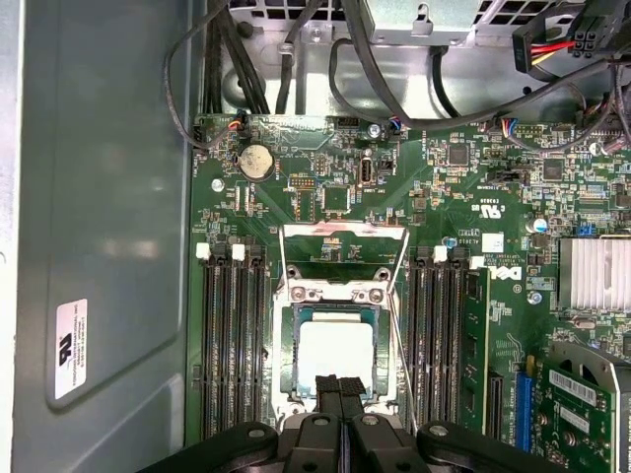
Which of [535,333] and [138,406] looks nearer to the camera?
[138,406]

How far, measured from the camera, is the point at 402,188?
0.238 meters

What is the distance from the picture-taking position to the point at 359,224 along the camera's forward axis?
23.3 cm

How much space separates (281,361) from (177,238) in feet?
0.313

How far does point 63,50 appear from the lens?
118 mm

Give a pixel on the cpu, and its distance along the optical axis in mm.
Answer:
[336, 353], 229 mm

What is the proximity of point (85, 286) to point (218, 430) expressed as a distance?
5.60 inches

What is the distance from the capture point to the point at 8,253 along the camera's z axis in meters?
0.091

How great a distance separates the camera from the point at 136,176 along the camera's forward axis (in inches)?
6.80

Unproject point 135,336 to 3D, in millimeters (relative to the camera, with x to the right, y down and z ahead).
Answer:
(-82, 43, 177)

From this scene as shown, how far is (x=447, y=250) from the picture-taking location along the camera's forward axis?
0.226 metres

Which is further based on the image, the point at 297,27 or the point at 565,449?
the point at 297,27

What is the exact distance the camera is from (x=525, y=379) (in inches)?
8.97

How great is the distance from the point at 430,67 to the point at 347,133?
0.237 ft

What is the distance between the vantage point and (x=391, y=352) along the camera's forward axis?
0.235 meters

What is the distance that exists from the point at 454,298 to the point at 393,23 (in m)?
0.153

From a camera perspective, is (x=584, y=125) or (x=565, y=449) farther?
(x=584, y=125)

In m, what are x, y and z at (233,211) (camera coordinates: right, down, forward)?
(-0.050, -0.018, 0.239)
